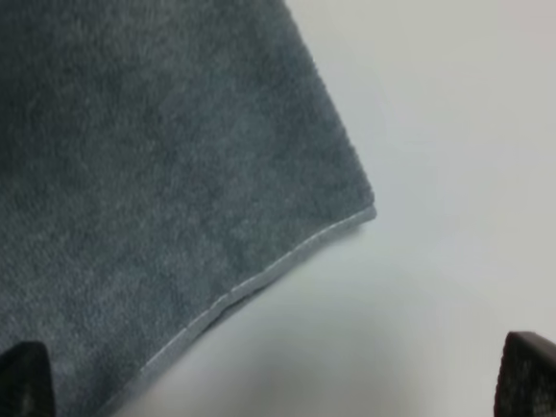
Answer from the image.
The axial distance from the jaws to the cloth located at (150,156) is 10 cm.
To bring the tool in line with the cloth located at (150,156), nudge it left.
